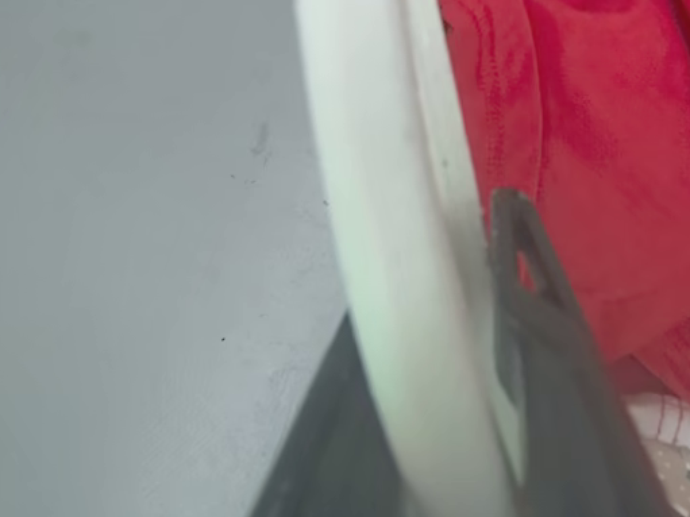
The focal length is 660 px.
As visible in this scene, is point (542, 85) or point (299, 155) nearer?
point (542, 85)

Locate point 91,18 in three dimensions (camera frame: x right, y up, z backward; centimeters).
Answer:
(-16.5, 15.8, -45.5)

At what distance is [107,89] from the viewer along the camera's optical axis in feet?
1.50

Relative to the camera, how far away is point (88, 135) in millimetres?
461

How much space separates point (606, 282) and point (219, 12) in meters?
0.35

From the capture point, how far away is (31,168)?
0.47 m

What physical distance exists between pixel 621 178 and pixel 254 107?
312mm

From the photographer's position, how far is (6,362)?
47.9cm

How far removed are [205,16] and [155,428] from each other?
26.6 cm

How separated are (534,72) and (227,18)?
1.044ft

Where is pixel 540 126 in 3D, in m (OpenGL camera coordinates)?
(0.053, 0.036, -0.174)

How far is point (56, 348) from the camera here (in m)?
0.47

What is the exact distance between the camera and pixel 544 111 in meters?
0.17

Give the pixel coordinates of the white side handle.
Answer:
[357,110]

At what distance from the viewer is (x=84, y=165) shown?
46.3cm

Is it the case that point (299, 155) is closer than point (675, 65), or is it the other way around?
point (675, 65)

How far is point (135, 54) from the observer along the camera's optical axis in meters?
0.45
